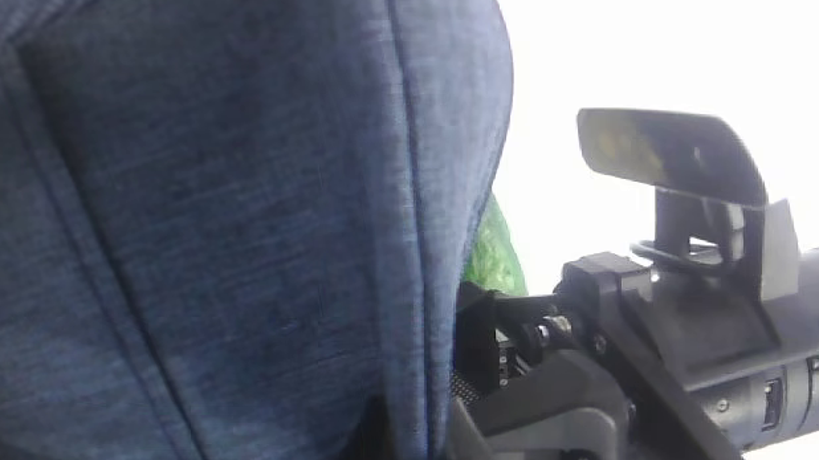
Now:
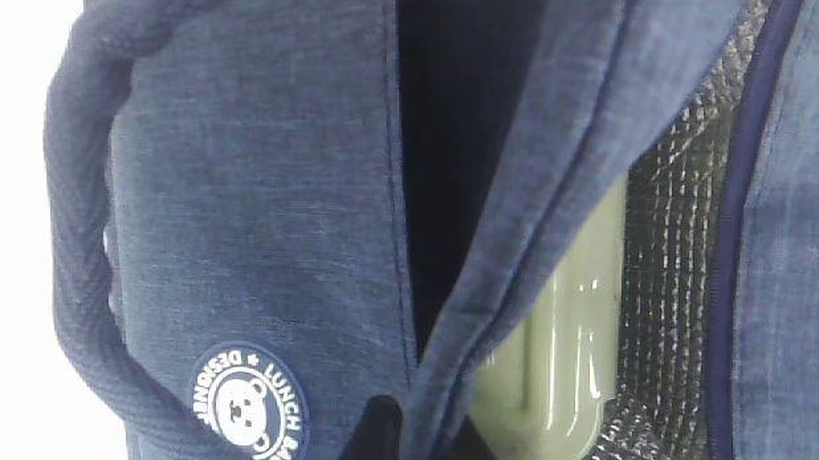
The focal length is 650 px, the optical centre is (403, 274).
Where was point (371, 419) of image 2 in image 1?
on the gripper
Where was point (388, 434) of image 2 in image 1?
on the gripper
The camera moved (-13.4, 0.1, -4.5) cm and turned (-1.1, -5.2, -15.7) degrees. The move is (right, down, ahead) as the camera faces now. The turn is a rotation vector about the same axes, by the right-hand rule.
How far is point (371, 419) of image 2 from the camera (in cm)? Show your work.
Same point in image 1: it moves with the camera, so can't triangulate
Depth by eye ≈ 10.6 cm
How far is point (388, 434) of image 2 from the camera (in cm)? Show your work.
Same point in image 1: it moves with the camera, so can't triangulate
Depth by eye ≈ 10.1 cm
